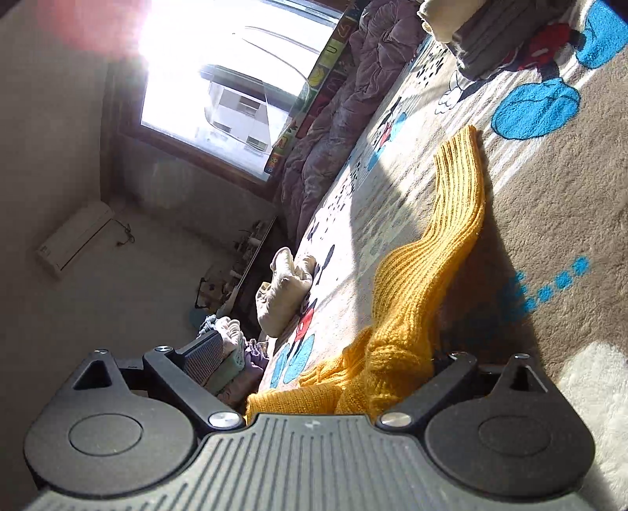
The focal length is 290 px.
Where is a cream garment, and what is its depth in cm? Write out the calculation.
Location: (278, 300)
Opposite edges: (263, 331), (298, 259)
Size in pixels = √((298 − 263)² + (331 − 259)²) = 80 px
Actual size ≈ 21.7 cm
Depth = focal length × actual size ÷ size in pixels = 290 × 21.7 ÷ 80 = 78.7 cm
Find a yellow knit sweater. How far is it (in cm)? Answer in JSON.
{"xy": [382, 375], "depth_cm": 11.7}
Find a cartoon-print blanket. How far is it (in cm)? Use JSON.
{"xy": [541, 286], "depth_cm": 11.9}
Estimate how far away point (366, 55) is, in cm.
120.2
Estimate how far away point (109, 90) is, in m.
1.563
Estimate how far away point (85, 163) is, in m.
1.842
